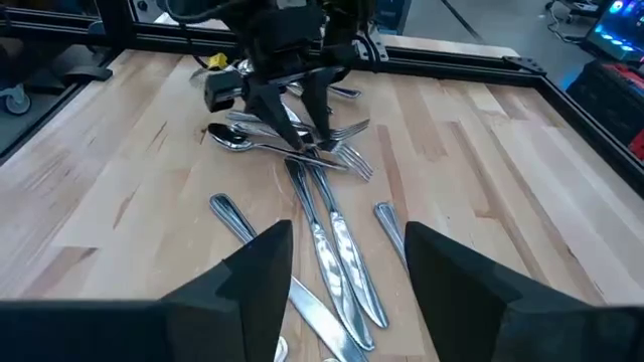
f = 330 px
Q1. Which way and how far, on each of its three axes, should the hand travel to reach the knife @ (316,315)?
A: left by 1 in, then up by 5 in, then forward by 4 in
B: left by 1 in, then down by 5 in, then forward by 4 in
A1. B: left by 1 in, then down by 5 in, then forward by 4 in

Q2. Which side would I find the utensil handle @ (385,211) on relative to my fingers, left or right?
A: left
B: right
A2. B: right

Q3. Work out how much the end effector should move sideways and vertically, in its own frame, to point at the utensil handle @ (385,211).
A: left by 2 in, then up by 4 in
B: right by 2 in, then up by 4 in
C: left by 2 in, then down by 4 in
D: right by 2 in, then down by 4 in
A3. D: right by 2 in, then down by 4 in

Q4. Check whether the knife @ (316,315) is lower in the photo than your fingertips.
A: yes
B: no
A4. A: yes

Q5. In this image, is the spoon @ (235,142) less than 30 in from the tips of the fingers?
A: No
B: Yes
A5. B: Yes

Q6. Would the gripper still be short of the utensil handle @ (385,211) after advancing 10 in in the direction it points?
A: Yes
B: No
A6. B: No

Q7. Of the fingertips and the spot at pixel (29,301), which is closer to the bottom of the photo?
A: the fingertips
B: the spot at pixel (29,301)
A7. B: the spot at pixel (29,301)

